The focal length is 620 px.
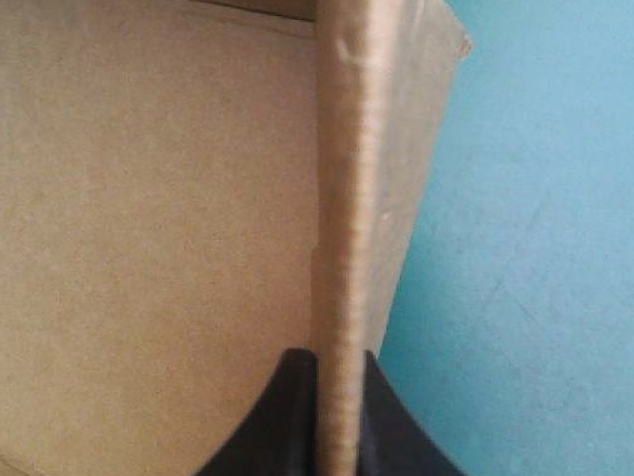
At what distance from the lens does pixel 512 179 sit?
1.088ft

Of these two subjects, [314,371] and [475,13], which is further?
[475,13]

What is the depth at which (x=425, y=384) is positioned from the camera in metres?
0.323

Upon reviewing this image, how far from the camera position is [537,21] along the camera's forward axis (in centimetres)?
34.3

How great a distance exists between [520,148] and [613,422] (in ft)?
0.482

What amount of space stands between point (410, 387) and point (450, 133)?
0.140 metres

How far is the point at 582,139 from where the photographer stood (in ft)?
1.079

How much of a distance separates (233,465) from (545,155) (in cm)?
29.4

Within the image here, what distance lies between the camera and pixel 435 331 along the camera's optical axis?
32.6cm

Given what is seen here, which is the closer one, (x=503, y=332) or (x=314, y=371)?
(x=314, y=371)

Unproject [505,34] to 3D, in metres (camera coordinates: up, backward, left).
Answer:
(0.114, -0.345, -0.105)

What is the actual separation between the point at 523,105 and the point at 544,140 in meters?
0.023

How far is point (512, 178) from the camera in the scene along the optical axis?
33.2 centimetres

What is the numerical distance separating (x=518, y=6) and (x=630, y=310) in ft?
0.575

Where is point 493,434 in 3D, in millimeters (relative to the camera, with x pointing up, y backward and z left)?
(-99, -314, -89)

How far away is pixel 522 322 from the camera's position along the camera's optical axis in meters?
0.320

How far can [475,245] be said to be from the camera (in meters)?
0.330

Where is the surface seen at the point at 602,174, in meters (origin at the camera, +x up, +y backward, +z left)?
(0.033, -0.325, -0.149)

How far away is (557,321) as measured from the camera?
1.043ft

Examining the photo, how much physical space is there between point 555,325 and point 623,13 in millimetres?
173
